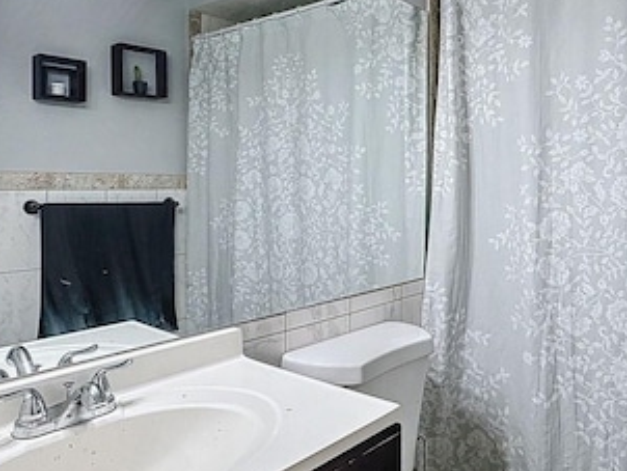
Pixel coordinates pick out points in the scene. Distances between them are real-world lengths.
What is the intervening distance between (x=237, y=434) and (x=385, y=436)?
27 cm

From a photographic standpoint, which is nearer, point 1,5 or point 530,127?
point 1,5

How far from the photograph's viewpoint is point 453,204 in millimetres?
1969

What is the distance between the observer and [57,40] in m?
1.27

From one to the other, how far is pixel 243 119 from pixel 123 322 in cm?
57

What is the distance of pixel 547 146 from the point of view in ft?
5.82

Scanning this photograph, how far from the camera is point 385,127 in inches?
77.8

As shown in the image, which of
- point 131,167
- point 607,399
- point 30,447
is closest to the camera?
point 30,447

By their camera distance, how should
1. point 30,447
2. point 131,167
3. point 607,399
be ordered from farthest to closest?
point 607,399 → point 131,167 → point 30,447

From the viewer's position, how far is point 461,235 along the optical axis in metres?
1.99

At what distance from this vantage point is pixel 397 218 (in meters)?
2.05

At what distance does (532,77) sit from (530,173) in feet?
0.99

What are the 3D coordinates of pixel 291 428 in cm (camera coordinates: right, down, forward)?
(-3, 33, 109)

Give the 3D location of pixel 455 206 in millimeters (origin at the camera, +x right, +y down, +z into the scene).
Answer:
(483, -101, 1970)

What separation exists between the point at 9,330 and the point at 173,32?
704mm

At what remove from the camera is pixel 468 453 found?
205 cm

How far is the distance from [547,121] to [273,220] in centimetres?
89

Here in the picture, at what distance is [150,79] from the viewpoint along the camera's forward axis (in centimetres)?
138

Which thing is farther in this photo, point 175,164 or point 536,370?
point 536,370

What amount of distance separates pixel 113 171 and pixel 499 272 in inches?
47.1

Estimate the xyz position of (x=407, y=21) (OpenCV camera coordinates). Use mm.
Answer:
(324, -727, 1959)

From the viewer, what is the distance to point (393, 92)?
1.97 metres
